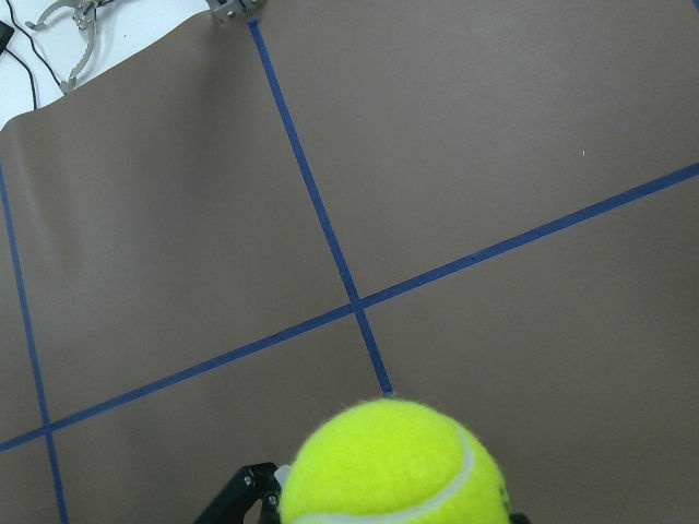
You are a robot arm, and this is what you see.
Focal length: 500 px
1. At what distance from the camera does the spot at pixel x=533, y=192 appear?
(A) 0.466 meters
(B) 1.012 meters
(A) 0.466 meters
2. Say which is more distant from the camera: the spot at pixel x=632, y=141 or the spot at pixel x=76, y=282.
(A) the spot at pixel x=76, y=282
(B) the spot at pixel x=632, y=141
(A) the spot at pixel x=76, y=282
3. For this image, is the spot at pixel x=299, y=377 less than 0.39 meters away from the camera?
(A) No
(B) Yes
(A) No
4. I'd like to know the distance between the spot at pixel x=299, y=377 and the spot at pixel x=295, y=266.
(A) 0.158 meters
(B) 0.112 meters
(B) 0.112 meters
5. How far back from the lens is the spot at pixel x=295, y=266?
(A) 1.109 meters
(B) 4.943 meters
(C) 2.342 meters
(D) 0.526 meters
(D) 0.526 meters
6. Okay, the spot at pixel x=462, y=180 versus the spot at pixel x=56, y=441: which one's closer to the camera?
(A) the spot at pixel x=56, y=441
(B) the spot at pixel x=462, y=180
(B) the spot at pixel x=462, y=180
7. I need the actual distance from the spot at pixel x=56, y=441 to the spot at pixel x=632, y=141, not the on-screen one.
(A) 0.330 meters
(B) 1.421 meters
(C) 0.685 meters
(C) 0.685 meters
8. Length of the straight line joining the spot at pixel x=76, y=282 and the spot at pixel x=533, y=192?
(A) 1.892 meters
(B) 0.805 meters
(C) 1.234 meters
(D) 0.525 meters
(D) 0.525 meters
